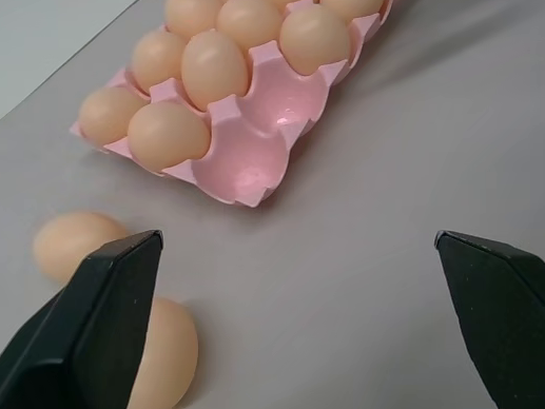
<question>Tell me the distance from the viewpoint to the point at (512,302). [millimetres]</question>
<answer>75 mm</answer>
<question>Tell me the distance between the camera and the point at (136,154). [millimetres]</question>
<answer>225 mm</answer>
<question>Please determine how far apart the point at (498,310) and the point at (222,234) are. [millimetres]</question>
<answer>162 mm</answer>
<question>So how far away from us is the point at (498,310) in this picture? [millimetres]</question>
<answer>80 mm</answer>
